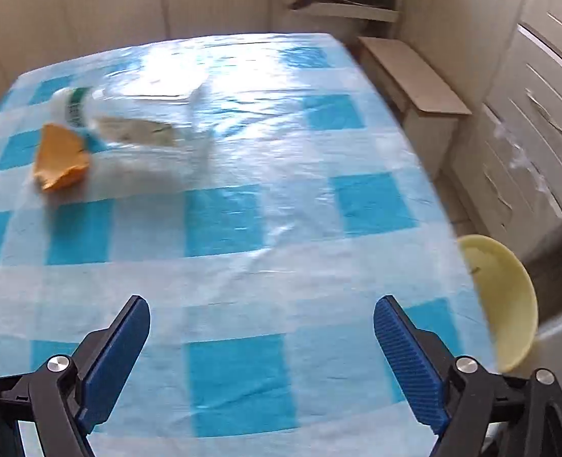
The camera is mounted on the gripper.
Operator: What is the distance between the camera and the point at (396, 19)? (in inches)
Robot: Around 30.9 in.
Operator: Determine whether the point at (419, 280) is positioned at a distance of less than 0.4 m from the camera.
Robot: Yes.
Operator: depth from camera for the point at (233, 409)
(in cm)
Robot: Around 14.6 cm.
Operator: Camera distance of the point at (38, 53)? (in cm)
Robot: Around 77.0 cm.
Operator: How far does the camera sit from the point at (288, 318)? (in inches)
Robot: Around 7.0 in.
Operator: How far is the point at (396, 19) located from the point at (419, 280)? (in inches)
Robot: Around 37.6 in.
